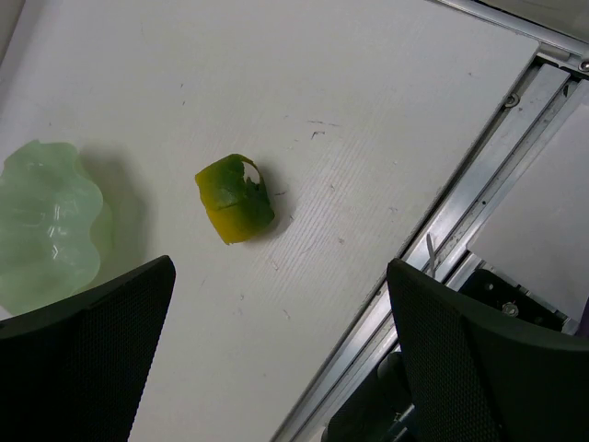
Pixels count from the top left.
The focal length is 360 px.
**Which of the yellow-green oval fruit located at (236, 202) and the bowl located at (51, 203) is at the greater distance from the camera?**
The bowl.

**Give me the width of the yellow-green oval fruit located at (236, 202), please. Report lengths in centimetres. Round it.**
Roughly 6 centimetres.

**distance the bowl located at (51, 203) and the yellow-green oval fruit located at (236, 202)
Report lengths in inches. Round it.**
Roughly 14 inches.

